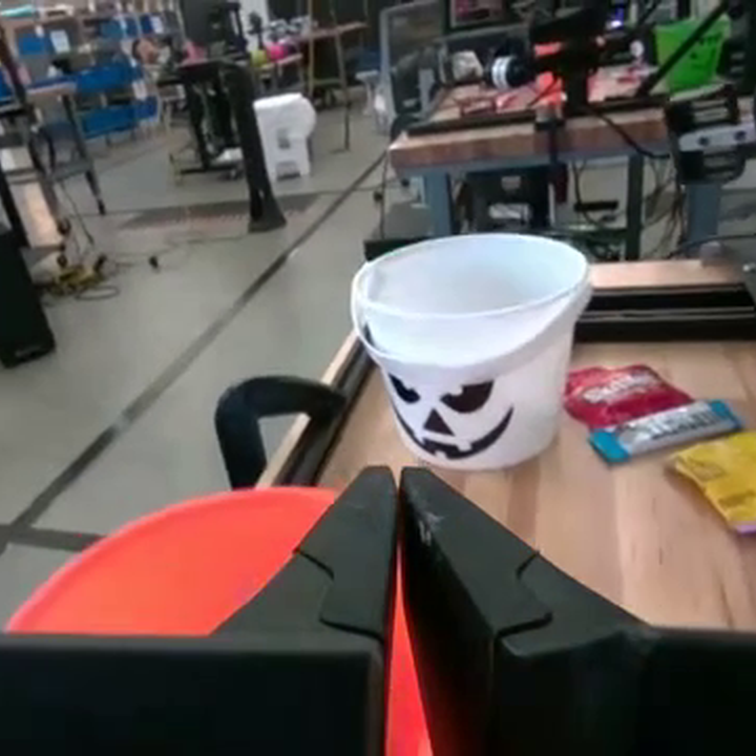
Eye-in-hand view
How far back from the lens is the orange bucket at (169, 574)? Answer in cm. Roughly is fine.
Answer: That's 26 cm.
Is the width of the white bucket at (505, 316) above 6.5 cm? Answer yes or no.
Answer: yes
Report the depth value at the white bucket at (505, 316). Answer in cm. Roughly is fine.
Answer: Roughly 37 cm.
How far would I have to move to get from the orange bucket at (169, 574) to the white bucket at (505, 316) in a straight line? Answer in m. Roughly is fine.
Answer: They're about 0.22 m apart.
